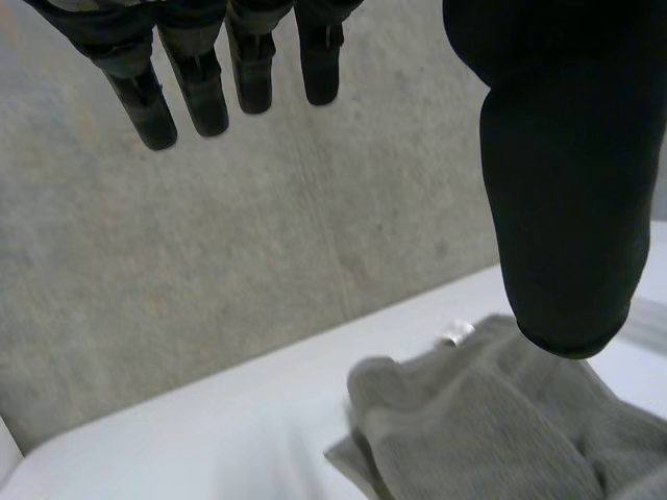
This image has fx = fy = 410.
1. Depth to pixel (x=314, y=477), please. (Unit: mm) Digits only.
433
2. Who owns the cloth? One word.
Unknown
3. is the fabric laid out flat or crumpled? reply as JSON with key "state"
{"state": "crumpled"}
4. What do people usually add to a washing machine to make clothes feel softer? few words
Fabric softener
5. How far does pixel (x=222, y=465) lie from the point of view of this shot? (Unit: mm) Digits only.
485
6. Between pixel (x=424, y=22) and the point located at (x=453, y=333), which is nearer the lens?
point located at (x=453, y=333)
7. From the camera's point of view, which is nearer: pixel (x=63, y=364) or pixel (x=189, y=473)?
pixel (x=189, y=473)
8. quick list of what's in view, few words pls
Black gripper fingers, grey cloth, white surface, grey wall
